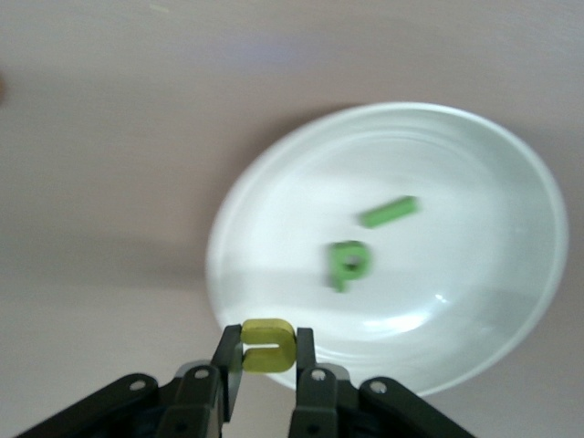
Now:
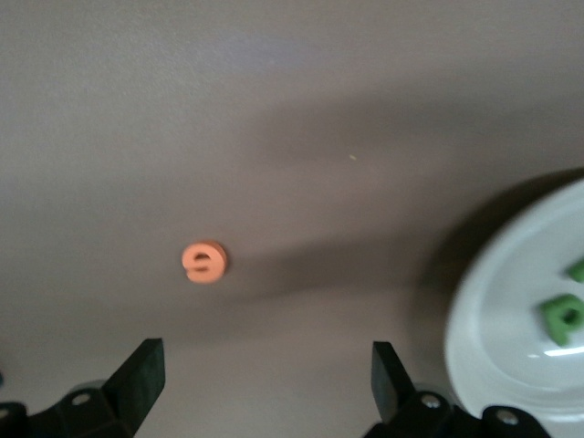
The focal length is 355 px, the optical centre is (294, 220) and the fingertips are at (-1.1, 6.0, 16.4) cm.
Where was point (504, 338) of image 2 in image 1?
[285, 272]
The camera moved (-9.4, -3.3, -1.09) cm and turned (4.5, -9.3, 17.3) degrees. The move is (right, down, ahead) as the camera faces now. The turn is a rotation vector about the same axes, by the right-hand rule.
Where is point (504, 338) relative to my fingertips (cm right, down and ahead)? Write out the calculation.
Match in image 1: (285, 272)
Lens distortion: small
Without the rotation = (285, 272) rotated by (-4.5, 9.3, -17.3) degrees = (363, 293)
Shift in x = 363 - 504 = -141 px
Pixels from centre = 363 - 294 = 69 px
Depth = (focal length · move right - pixels from centre · move ahead) / shift = (355 · (-9.4) - 69 · (-1.09)) / (-141) = (-3337 - (-75.21)) / (-141) = -3261.79 / (-141) = 23.1 cm
Right of the camera ≈ 13.9 cm
Down from the camera ≈ 7.8 cm
From the fingertips = (right, down, depth) - fingertips = (13.9, 7.8, 23.1) - (-1.1, 6.0, 16.4) = (15.0, 1.8, 6.7) cm
Would closing now pinch that exact spot? no
